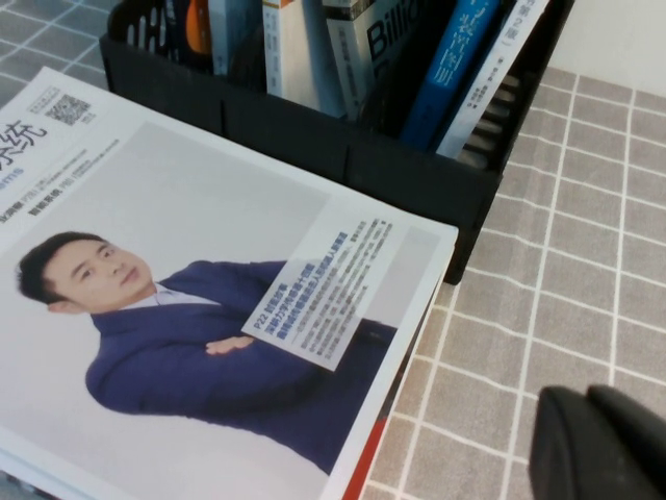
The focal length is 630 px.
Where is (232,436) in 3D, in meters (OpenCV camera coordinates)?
(-0.043, 0.076, 0.280)

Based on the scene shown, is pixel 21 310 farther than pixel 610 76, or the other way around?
pixel 610 76

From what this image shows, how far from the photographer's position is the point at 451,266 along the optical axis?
1.280 ft

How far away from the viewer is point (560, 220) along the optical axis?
17.62 inches

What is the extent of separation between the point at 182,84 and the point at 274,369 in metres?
0.183

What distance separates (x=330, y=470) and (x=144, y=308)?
123 mm

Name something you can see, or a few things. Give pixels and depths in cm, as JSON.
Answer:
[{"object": "worktop", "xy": [582, 260], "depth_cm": 42.6}]

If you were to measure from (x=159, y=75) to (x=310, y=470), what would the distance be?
0.245 meters

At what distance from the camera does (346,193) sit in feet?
1.245

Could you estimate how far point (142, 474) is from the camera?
26.5 cm

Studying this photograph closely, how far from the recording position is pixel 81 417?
27.8 cm

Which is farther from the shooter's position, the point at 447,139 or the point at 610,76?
the point at 610,76

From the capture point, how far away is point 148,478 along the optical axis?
0.866 ft

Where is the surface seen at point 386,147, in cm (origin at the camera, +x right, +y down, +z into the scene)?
(3.0, -6.4, 34.5)

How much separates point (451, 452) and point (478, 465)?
0.015 meters

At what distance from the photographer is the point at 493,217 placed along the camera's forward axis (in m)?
0.443

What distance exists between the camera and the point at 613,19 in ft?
1.705
